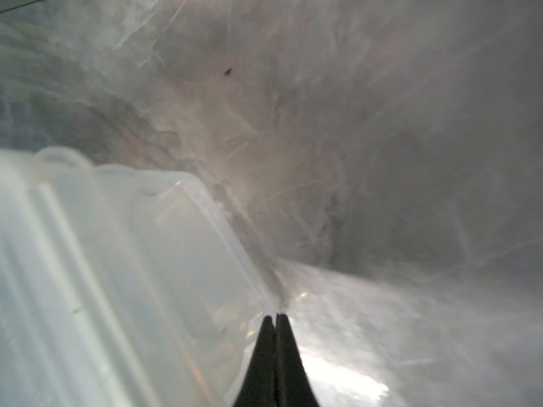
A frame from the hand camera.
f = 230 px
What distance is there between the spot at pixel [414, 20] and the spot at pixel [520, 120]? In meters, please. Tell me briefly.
Looks like 0.055 m.
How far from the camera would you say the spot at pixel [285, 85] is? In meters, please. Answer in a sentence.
The spot at pixel [285, 85] sits about 0.114 m away.
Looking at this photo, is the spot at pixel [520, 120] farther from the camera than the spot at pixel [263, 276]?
No.
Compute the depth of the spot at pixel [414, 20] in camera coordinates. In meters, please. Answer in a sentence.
The depth is 0.094 m.
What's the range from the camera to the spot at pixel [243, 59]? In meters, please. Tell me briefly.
Maybe 0.120 m.
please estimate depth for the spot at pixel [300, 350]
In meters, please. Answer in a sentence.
The camera is 0.125 m from the spot at pixel [300, 350].
